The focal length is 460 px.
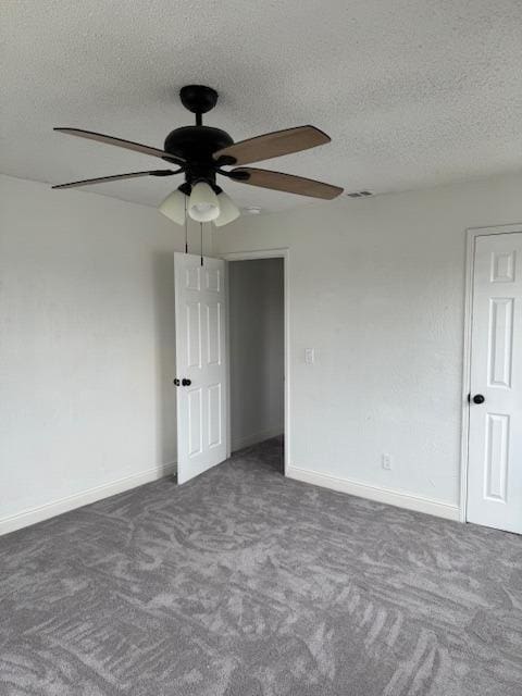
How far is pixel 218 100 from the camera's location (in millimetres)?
1954

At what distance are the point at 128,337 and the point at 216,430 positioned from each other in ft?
4.11

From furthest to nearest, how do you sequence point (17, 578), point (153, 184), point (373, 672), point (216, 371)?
point (216, 371)
point (153, 184)
point (17, 578)
point (373, 672)

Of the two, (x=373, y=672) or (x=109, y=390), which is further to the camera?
(x=109, y=390)

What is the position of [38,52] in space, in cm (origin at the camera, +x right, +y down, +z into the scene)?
(-78, -104, 161)

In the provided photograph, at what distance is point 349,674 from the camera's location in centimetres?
192

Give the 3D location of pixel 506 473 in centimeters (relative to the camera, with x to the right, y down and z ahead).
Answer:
(168, 86, 314)

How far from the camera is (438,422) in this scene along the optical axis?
11.1 ft

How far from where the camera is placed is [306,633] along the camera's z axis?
2.16 meters

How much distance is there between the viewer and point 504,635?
2154 millimetres

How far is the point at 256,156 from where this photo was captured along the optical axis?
1643mm

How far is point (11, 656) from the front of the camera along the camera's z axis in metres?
2.02

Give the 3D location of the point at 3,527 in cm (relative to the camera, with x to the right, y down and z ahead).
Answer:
(-175, 123, 312)

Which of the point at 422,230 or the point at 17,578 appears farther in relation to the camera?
the point at 422,230

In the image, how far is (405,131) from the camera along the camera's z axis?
232cm

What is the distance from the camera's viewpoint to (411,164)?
2832mm

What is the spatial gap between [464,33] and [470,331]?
2078 mm

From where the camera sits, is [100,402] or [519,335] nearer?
[519,335]

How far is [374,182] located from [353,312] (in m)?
1.02

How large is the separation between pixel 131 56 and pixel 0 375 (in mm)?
2296

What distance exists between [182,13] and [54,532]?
3.10 metres

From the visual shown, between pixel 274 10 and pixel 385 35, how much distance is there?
0.39 metres

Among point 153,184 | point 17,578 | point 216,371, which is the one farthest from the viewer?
point 216,371
